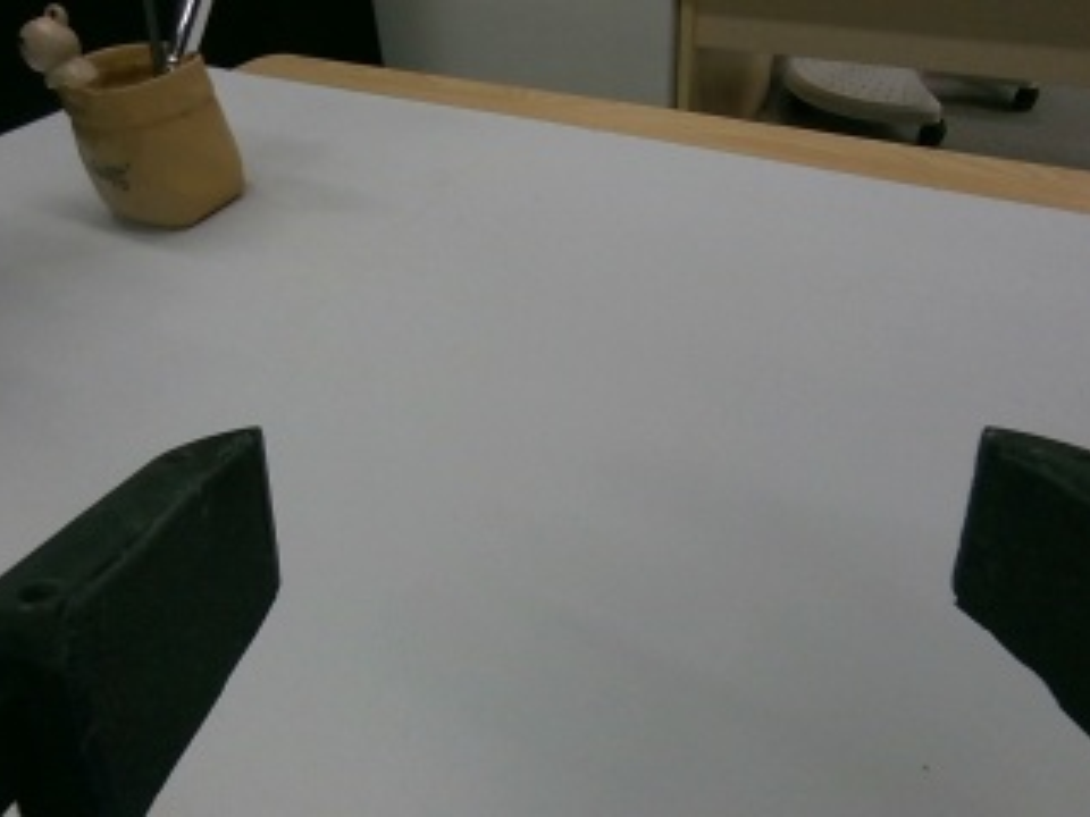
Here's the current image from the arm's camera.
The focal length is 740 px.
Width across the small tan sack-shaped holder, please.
7.6 cm
